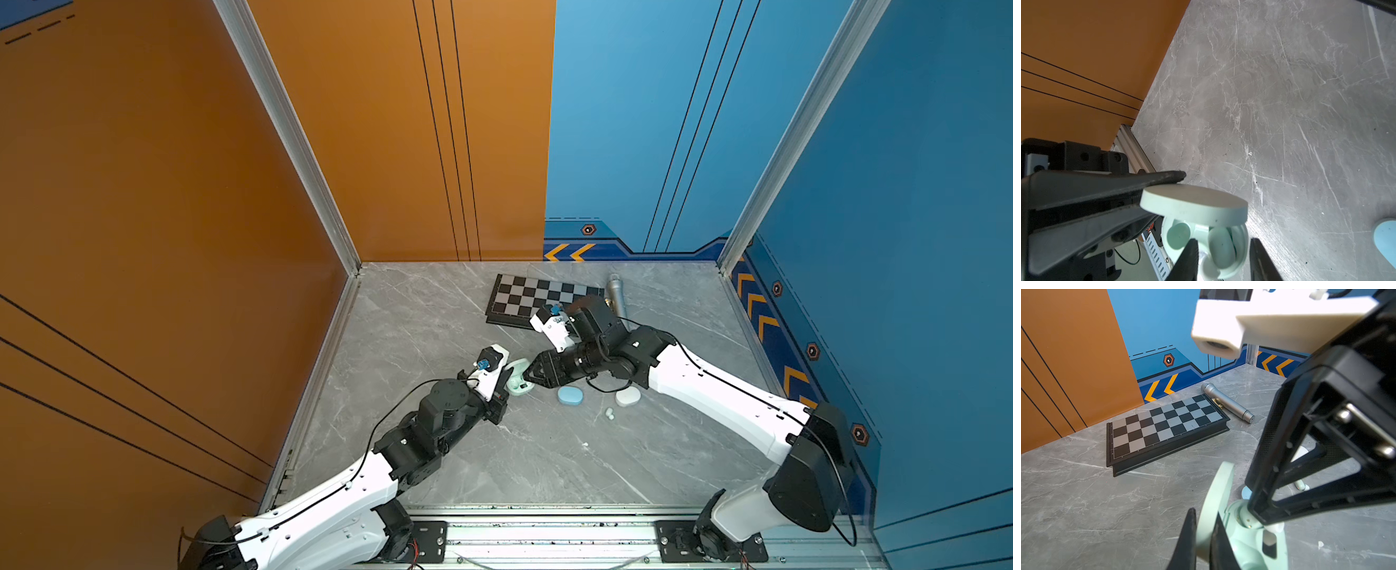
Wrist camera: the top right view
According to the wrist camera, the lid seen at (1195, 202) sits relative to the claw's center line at 3.2 centimeters up.
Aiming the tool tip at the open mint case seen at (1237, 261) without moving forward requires 1.0 centimeters right and 1.8 centimeters down.
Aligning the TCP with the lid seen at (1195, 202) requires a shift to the left.
